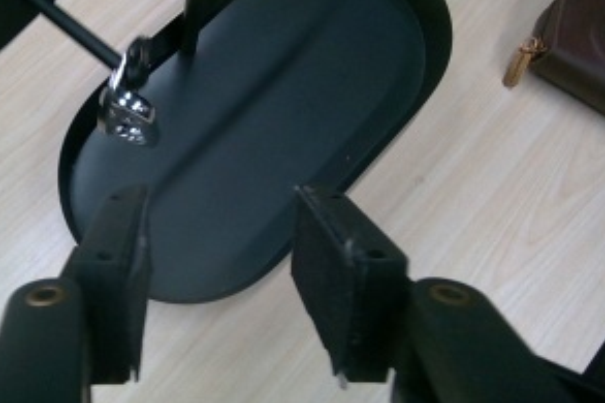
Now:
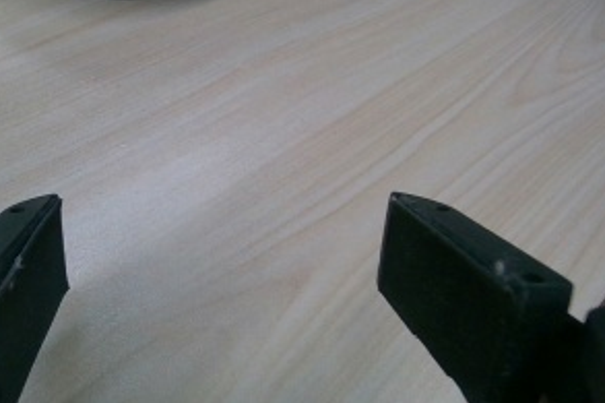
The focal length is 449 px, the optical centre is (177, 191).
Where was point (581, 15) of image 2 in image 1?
[552, 173]
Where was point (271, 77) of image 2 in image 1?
hidden
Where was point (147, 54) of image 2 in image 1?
[250, 334]
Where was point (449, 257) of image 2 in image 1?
on the gripper
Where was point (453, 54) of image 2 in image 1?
[449, 257]
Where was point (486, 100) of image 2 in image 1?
hidden
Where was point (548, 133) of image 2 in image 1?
[516, 308]
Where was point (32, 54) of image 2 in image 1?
[186, 357]
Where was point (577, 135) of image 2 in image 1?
[537, 303]
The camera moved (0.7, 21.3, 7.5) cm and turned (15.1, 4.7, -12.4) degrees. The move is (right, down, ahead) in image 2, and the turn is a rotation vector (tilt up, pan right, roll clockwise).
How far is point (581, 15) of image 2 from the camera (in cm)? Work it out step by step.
Same point in image 1: (552, 173)
Lens distortion: small
With the camera's turn undone = (552, 173) rotated by (-15.1, -4.7, 12.4) degrees = (492, 367)
Disparity in y = 367 - 15 = 352 px
Pixels from centre = 367 - 191 = 176 px
Depth = (focal length * move down - pixels from centre * move ahead) / disparity = (449 * 21.3 - 176 * 7.5) / 352 = (9563.7 - 1320) / 352 = 8243.7 / 352 = 23.4 cm
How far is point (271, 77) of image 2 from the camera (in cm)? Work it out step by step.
Same point in image 1: hidden, so can't triangulate
Estimated depth ≈ 17.4 cm
